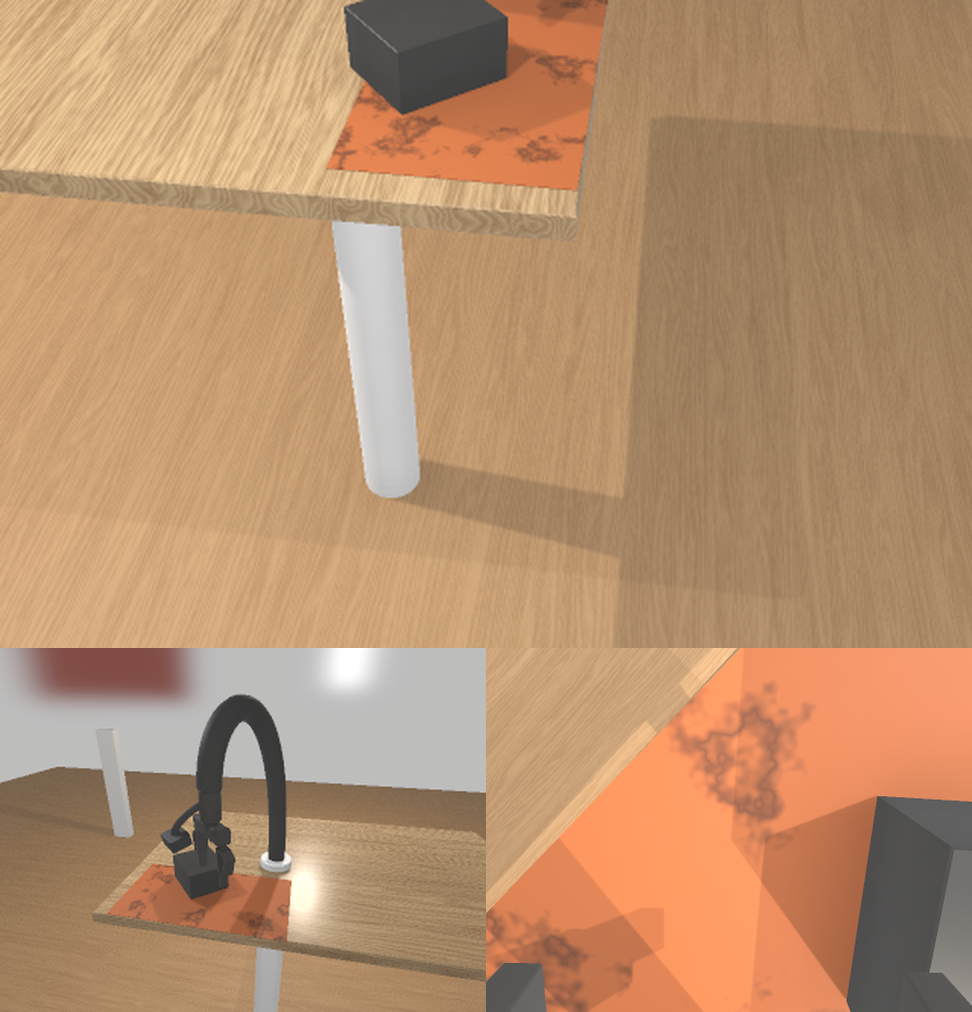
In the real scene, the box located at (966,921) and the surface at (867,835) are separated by 0.067 m, point to point.
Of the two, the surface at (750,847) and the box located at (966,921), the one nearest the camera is the box located at (966,921).
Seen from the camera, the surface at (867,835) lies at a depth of 0.196 m.
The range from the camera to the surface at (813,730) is 0.183 m.
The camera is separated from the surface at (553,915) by 0.207 m.
